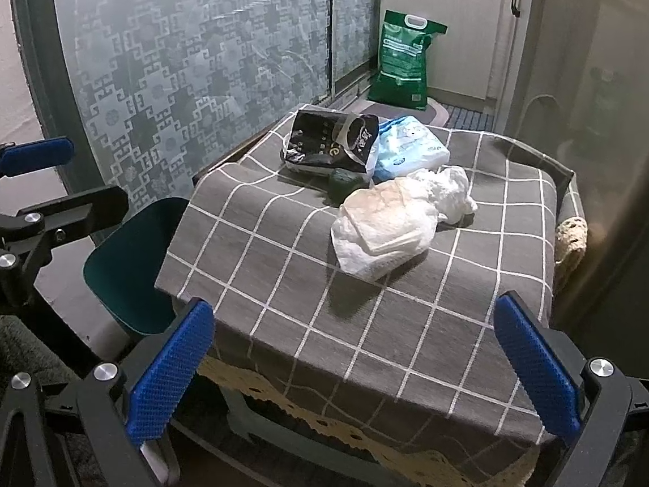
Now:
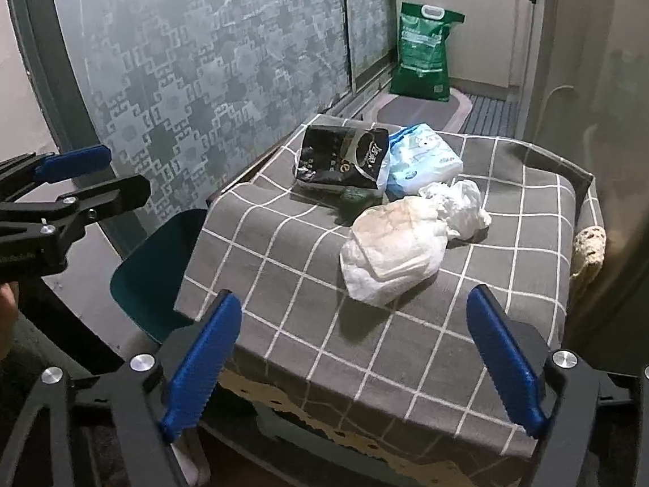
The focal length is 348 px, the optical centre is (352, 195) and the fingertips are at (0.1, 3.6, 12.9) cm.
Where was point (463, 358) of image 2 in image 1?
[455, 335]
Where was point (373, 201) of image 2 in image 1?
[361, 185]
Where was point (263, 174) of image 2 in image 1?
[250, 156]
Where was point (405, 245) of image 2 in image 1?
[397, 221]
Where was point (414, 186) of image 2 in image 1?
[402, 171]
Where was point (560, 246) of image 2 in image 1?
[544, 232]
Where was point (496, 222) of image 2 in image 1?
[482, 210]
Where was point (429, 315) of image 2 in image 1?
[420, 292]
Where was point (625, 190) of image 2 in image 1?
[604, 188]
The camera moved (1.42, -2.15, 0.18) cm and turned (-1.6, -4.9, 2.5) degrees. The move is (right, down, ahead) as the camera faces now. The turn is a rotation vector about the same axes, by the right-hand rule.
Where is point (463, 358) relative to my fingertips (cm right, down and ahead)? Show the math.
Match in image 1: (455, 335)
Lens distortion: too large to triangulate
Depth ≈ 17.9 cm
Right of the camera ≈ 6.4 cm
Down from the camera ≈ 9.4 cm
Offset = (right, down, depth) - fingertips = (6.4, 9.4, 17.9) - (0.1, 3.6, 12.9) = (6.3, 5.8, 5.0) cm
Would the fingertips close on that exact spot? no
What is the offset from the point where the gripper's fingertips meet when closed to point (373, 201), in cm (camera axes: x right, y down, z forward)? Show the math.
Match in image 1: (361, 185)
Lens distortion: small
Without the rotation = (361, 185) rotated by (1.6, 4.9, -2.5) degrees = (390, 174)
Disparity in y = 174 - 201 = -27 px
Pixels from centre = 174 - 195 = -21 px
Depth = (focal length * move down - pixels from centre * move ahead) / disparity = (348 * (-2.15) - (-21) * 0.18) / (-27) = (-748.2 - (-3.78)) / (-27) = -744.42 / (-27) = 27.6 cm
Right of the camera = (x - centre x) * depth / focal length = (373 - 352) * 27.6 / 348 = 1.7 cm
Down from the camera = (y - centre y) * depth / focal length = (201 - 195) * 27.6 / 348 = 0.5 cm
Offset = (right, down, depth) - fingertips = (1.7, 0.5, 27.6) - (0.1, 3.6, 12.9) = (1.6, -3.1, 14.7) cm
Would the fingertips close on that exact spot? no
